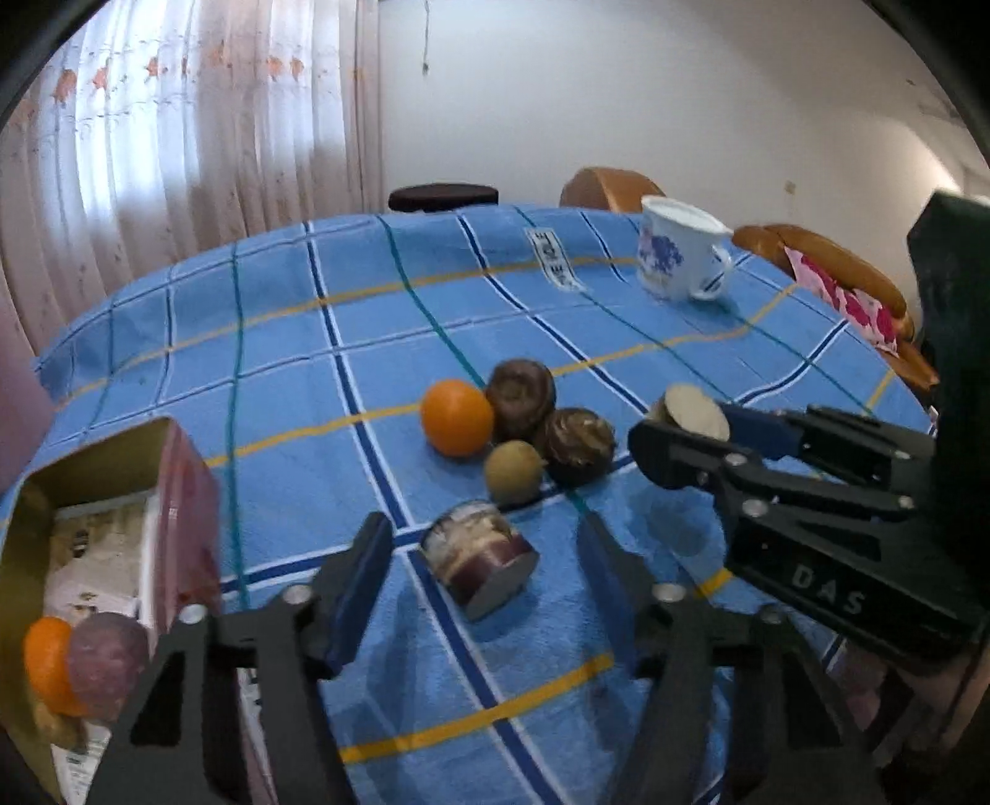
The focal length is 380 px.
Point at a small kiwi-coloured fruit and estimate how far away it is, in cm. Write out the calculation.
Location: (514, 472)
Endpoints: (507, 442), (523, 506)
Span in pixels = sqrt((523 - 507)^2 + (506 - 442)^2) = 66 px
True span ≈ 2.9 cm
Distance from the camera = focal length * true span / span in pixels = 380 * 2.9 / 66 = 16.7 cm
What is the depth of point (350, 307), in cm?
29.9
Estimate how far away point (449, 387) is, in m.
0.181
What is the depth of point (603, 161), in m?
1.886
